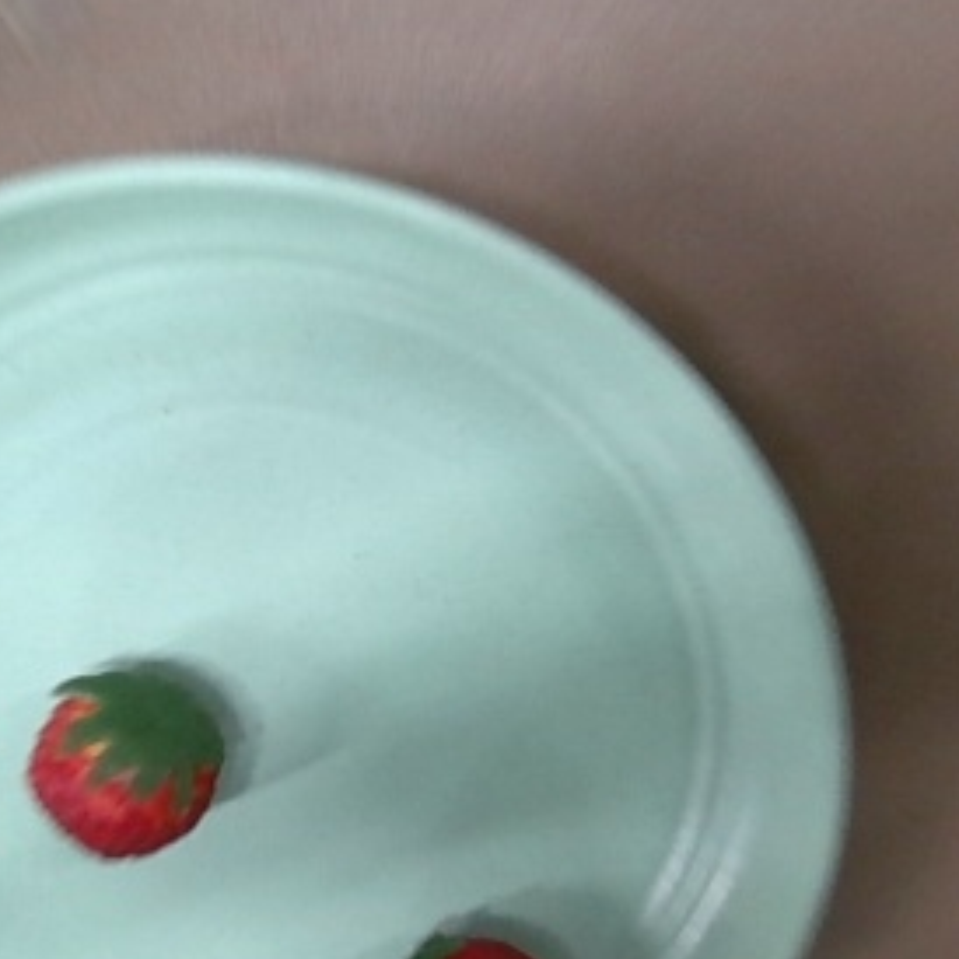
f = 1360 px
Q: Find the true width of the small red strawberry near x=127, y=757. (Unit: cm) Answer in JSON.
A: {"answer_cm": 2.9}
